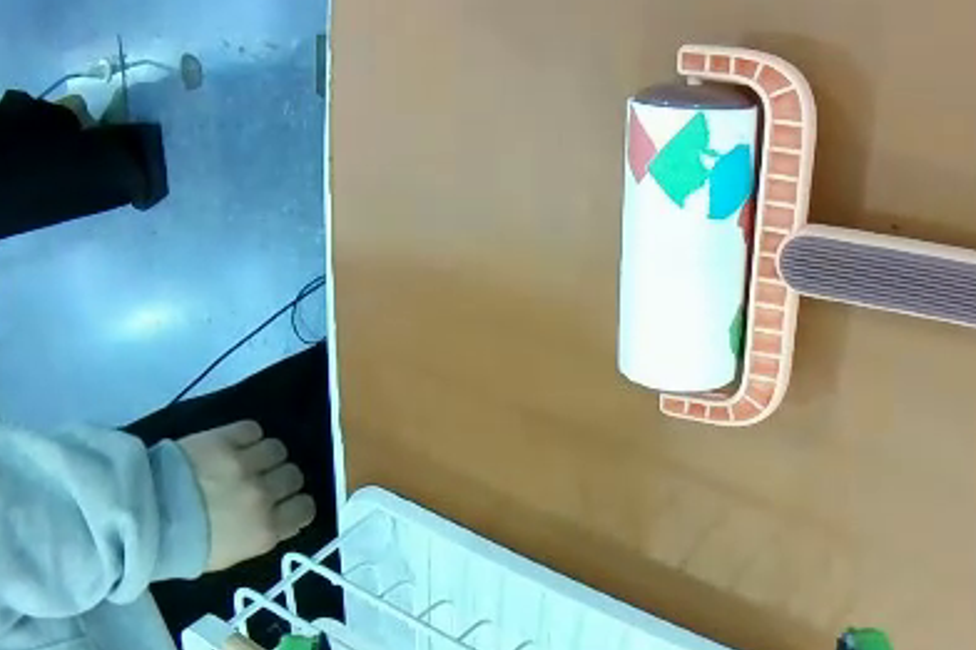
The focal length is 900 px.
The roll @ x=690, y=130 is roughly 4.4 centimeters across.
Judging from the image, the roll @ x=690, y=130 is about 10.9 centimeters long.
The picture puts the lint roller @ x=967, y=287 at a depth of 28.3 centimeters.
